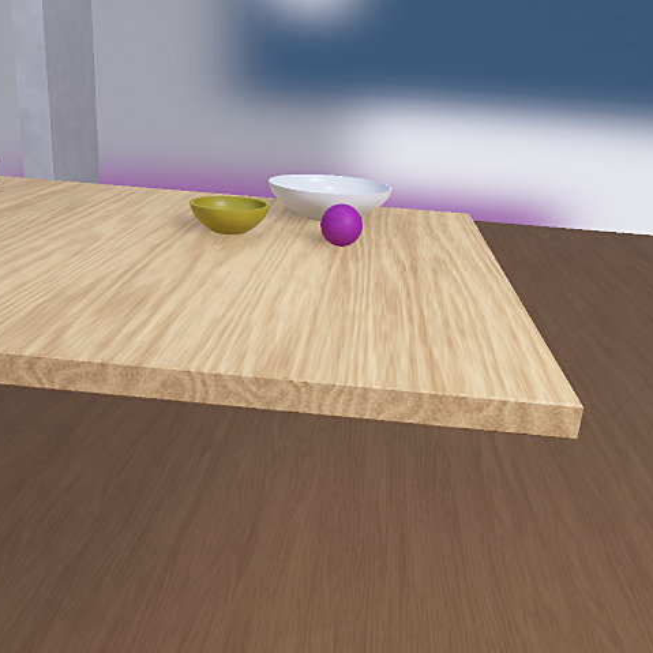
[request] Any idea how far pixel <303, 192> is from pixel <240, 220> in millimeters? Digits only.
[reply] 135
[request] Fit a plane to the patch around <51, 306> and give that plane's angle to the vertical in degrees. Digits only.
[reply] 90
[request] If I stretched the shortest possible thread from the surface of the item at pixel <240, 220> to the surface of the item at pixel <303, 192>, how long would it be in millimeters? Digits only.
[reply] 52
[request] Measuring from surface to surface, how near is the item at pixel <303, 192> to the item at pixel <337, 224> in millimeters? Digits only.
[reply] 74
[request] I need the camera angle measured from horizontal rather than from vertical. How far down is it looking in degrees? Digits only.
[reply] 20
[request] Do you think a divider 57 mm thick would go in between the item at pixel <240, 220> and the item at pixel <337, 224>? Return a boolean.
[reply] True
